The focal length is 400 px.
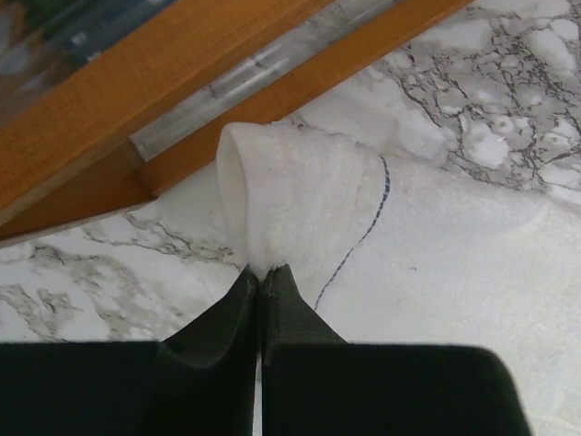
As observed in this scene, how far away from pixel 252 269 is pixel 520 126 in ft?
0.684

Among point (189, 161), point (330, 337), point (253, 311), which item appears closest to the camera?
point (330, 337)

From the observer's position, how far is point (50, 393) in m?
0.031

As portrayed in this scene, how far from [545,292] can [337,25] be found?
0.706 ft

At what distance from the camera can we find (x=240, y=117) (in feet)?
0.781

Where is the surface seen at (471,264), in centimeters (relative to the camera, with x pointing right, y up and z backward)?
(11.6, -3.0, -25.6)

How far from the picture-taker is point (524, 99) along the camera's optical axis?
0.809 feet

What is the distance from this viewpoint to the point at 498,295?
259 mm

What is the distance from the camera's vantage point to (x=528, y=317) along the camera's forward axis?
0.854 feet

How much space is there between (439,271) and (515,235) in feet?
0.170

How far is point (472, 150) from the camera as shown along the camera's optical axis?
0.830 feet

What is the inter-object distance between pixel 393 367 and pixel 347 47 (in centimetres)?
22.6

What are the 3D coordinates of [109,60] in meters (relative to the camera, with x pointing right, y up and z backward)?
(-0.047, 0.041, -0.103)

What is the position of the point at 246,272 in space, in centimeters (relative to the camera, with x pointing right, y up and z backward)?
(-1.4, -1.8, -13.0)

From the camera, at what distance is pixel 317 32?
0.247 m

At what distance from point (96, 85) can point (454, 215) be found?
0.216 metres

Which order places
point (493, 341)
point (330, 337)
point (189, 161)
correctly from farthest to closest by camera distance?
point (493, 341), point (189, 161), point (330, 337)

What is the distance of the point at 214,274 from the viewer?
27.7 centimetres

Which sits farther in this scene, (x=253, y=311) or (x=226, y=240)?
(x=226, y=240)

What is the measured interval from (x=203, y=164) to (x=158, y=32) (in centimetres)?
14.5

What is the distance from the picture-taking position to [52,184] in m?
0.115

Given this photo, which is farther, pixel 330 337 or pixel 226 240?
pixel 226 240

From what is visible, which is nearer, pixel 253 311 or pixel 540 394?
pixel 253 311
